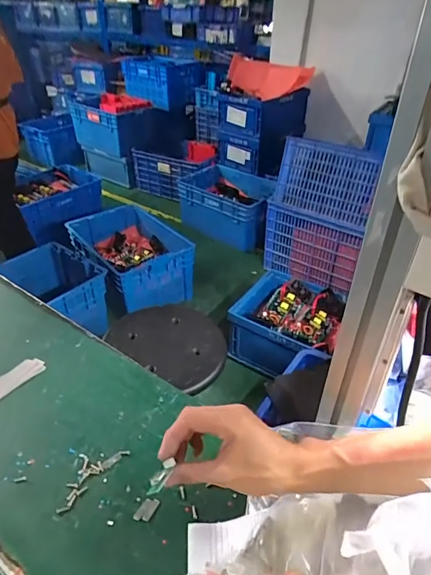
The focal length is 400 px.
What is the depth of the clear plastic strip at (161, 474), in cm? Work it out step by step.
Edge pixels: (174, 458), (147, 495)
Actual size: about 4.3 cm
Apparent size = sqrt((174 - 147)^2 + (495 - 458)^2) = 46 px
Depth = focal length * actual size / apparent size = 400 * 4.3 / 46 = 37.4 cm
